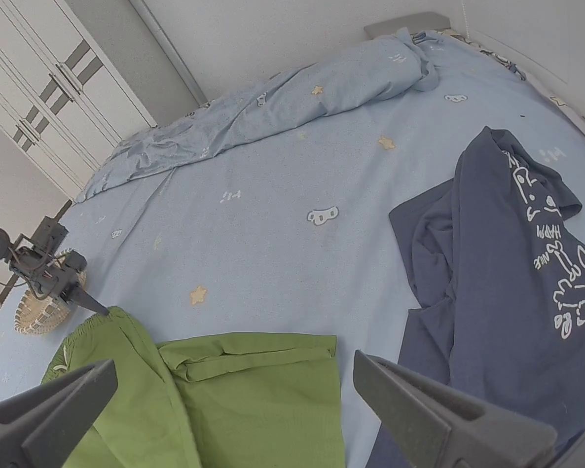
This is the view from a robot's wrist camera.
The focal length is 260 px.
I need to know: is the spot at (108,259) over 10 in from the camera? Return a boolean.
True
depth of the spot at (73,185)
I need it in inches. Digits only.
68.1
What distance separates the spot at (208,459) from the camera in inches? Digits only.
8.4
